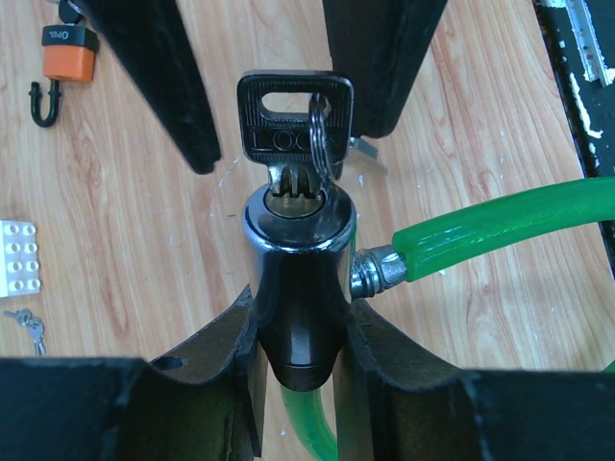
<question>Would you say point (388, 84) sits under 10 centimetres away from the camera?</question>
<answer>Yep</answer>
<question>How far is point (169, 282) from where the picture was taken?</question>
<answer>33.5 centimetres</answer>
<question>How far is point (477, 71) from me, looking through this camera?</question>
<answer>28.1 centimetres</answer>
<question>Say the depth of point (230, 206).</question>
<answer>32.4 centimetres</answer>
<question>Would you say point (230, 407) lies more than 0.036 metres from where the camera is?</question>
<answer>Yep</answer>
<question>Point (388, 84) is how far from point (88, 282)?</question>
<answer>35.6 centimetres</answer>
